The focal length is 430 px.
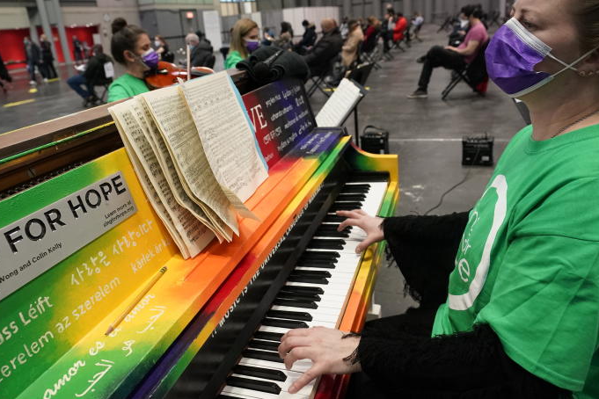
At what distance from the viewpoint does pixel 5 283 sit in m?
0.84

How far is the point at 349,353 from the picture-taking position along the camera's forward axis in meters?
1.09

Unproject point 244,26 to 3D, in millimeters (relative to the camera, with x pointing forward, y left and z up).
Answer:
(5748, 767, 2378)

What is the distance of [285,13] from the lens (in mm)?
24134

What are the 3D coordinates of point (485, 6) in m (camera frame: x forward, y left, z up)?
(27.16, -11.55, 12.13)

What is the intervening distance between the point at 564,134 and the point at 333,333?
739 millimetres

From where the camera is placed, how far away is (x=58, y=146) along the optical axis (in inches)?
43.4

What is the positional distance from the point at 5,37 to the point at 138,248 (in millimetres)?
22281

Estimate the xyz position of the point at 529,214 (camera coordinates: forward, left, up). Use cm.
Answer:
(98, -50, -3)

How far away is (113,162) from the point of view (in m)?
1.14

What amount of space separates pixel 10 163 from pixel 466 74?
9167mm

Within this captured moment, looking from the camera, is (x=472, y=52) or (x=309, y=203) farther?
(x=472, y=52)

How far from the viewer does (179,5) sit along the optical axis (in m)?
24.8

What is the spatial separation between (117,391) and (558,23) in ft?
4.16

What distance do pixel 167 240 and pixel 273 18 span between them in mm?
26305

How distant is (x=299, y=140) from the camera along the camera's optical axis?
2.29m

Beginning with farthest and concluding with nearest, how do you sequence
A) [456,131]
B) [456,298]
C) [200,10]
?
[200,10] → [456,131] → [456,298]

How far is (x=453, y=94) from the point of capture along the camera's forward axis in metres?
9.39

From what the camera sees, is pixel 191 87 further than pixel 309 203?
No

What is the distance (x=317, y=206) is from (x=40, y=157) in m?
1.13

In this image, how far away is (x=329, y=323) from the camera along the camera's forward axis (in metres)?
1.40

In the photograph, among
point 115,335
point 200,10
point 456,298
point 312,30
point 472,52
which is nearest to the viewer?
point 115,335
